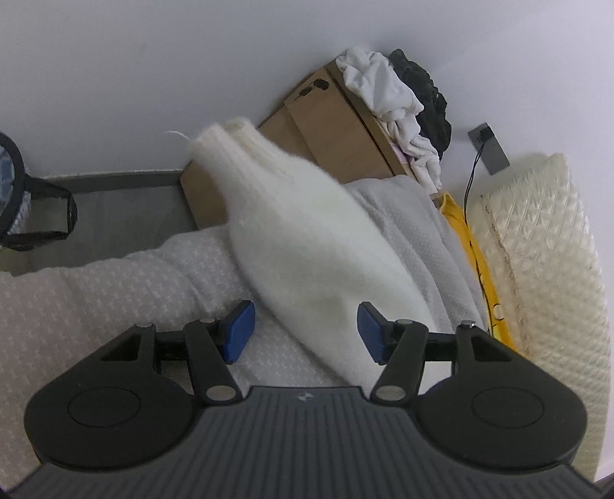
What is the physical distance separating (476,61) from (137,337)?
1271 millimetres

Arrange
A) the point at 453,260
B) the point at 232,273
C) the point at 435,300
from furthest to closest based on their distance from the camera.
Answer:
1. the point at 453,260
2. the point at 435,300
3. the point at 232,273

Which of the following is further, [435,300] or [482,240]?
[482,240]

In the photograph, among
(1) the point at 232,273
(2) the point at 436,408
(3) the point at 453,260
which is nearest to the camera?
(2) the point at 436,408

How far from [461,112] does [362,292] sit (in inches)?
41.75

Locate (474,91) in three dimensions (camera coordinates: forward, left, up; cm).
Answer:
(84.9, -64.3, 58.0)

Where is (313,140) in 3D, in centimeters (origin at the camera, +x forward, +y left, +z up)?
(68.8, -1.7, 25.7)

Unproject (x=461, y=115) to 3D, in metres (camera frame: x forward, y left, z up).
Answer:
(0.897, -0.587, 0.484)

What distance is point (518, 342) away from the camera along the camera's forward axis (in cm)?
77.8

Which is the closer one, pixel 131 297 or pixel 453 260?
pixel 131 297

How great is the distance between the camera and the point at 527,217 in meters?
0.75

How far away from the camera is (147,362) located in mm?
67

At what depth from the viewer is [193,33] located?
40.1cm

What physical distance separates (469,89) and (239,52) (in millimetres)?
866

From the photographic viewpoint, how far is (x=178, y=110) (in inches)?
22.92

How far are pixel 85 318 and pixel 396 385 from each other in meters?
0.12

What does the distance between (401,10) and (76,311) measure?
2.767 ft

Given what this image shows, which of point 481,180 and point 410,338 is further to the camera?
point 481,180

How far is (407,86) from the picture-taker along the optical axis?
0.60 meters

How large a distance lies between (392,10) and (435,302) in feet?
2.27

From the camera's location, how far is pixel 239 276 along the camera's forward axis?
0.510ft

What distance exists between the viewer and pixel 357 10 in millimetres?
502

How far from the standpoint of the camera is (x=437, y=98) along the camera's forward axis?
853 mm
